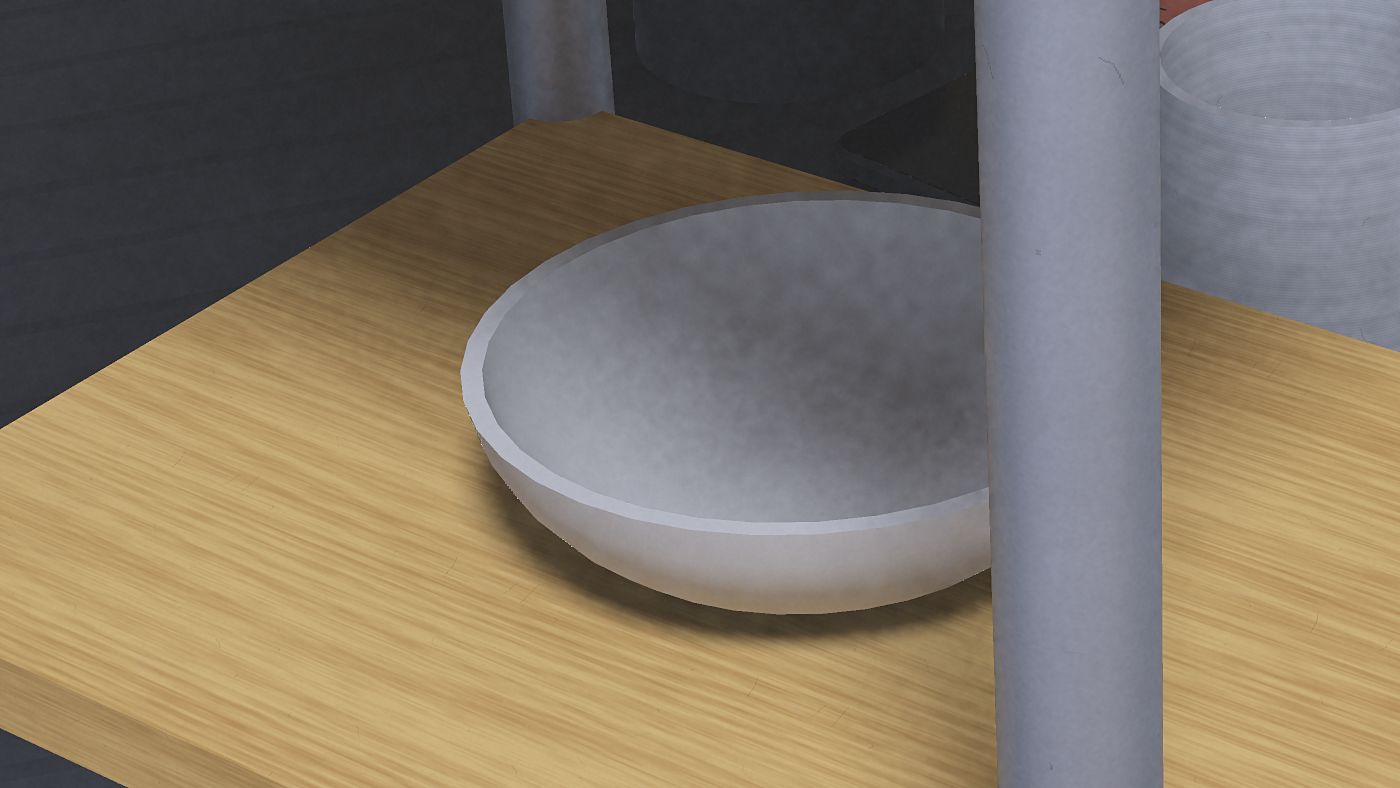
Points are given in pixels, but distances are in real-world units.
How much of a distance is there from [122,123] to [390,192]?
93mm

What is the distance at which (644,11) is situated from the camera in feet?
3.703

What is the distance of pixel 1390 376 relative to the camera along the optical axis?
60.0 centimetres

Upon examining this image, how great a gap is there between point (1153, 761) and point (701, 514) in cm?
15.5

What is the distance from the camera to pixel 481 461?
595 millimetres

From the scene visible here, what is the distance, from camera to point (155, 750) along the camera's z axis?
0.543 metres

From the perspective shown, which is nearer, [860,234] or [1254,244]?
[860,234]

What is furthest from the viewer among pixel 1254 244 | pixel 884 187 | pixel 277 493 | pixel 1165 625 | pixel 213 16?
pixel 213 16

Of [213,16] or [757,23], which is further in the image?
[213,16]

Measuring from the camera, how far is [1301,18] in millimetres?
901

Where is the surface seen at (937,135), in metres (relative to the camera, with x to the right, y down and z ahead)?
(0.063, -0.068, 1.073)

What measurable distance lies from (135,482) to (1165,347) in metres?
0.155

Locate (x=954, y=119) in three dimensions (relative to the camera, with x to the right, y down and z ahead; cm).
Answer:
(6.8, -7.3, 108.1)

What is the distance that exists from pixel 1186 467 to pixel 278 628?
132 millimetres

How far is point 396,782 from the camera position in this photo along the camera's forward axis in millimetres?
526

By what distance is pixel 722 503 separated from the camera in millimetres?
573

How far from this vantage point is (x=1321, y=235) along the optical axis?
85.4cm

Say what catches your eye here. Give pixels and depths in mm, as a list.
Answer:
- bowl [752, 399]: 595 mm
